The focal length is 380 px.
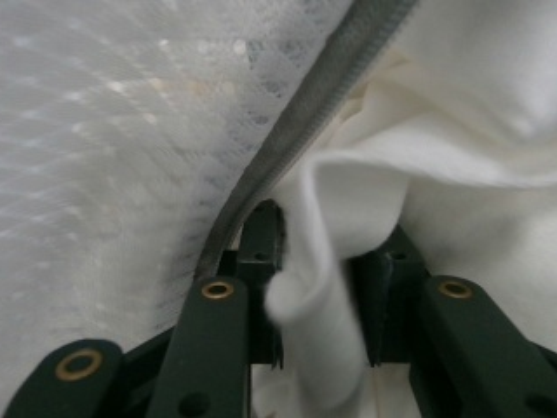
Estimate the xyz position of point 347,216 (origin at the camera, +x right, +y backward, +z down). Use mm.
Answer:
(15, -83, 2)

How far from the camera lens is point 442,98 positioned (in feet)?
0.293

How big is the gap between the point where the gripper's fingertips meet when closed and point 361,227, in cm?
3.0

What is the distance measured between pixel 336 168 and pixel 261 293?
0.032 meters

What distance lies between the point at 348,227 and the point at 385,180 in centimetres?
1.4

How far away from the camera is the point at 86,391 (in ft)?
0.167

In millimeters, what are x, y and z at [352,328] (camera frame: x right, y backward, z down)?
(15, -79, 25)

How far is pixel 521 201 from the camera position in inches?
3.82

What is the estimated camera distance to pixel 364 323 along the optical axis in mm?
84

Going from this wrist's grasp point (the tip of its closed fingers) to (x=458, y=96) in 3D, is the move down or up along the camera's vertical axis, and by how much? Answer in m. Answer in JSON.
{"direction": "up", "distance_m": 0.028}

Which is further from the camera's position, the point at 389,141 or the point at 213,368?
the point at 389,141

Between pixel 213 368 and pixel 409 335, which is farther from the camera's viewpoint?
pixel 409 335

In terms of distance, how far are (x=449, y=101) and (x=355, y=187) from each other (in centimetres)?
3.1

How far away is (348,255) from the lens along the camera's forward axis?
8.4 centimetres

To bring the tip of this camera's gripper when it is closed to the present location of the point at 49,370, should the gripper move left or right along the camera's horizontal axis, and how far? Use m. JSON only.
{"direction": "left", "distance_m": 0.042}

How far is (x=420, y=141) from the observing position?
84 mm

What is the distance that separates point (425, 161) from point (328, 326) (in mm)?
41

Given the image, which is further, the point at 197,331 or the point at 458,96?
the point at 458,96

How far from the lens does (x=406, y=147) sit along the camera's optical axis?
0.083 m

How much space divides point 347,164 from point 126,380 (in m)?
0.059

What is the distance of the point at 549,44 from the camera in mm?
80

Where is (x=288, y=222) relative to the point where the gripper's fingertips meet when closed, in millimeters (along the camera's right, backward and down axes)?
(-6, 20, 1)

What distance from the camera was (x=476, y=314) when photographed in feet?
0.210

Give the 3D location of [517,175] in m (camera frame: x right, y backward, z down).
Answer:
(0.056, -0.089, -0.008)
